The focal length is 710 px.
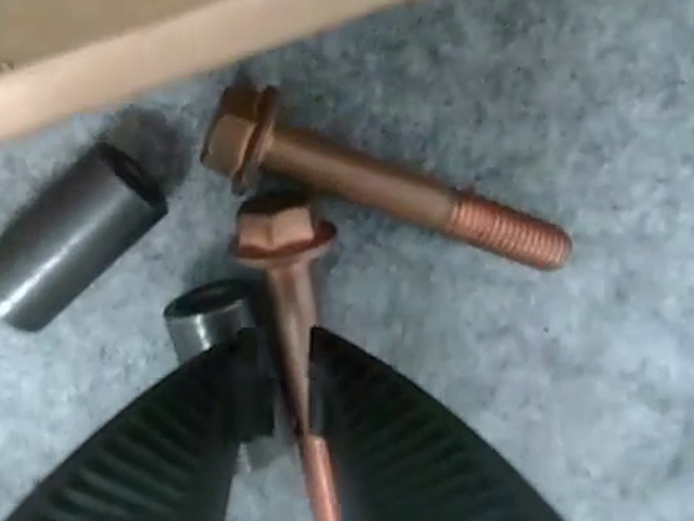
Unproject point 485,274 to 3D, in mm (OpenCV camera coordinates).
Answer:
(29, 3, 152)

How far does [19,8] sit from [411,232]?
0.281ft

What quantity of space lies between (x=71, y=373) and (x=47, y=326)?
0.011m

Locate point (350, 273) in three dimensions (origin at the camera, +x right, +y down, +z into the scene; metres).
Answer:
(0.001, 0.003, 0.148)

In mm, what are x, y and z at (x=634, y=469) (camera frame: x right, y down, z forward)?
(66, 48, 170)

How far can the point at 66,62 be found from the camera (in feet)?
0.221

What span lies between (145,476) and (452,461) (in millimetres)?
38

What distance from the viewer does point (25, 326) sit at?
128mm

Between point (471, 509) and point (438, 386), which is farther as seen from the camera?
point (438, 386)

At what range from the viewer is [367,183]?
0.133 metres

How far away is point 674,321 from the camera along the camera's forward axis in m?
0.160

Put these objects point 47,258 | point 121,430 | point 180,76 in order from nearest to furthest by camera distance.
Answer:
point 180,76 < point 121,430 < point 47,258

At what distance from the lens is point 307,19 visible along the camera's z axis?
6.9cm

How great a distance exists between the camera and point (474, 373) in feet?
0.518

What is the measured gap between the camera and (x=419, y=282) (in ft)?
0.494

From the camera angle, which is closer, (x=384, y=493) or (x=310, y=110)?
(x=384, y=493)

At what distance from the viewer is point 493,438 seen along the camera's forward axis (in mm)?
163

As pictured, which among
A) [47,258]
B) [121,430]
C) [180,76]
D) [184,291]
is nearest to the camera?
[180,76]

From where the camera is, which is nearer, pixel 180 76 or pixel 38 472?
pixel 180 76

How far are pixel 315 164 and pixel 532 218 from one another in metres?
0.046

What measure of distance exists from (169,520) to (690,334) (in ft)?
0.409

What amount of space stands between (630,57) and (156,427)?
11.3 cm

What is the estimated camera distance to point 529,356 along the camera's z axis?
158 mm
